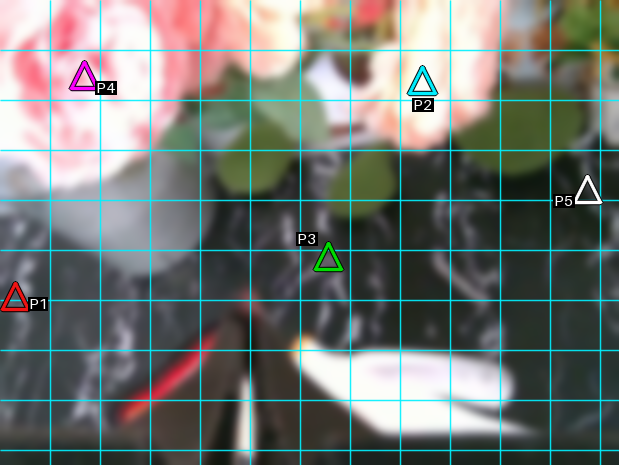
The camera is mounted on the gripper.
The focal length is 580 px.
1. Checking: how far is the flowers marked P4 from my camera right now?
around 16cm
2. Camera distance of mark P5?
around 47cm
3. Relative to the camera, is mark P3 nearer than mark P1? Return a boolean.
true
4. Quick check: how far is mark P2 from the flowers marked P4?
around 11cm
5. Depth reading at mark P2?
around 20cm
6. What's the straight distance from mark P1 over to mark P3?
around 36cm
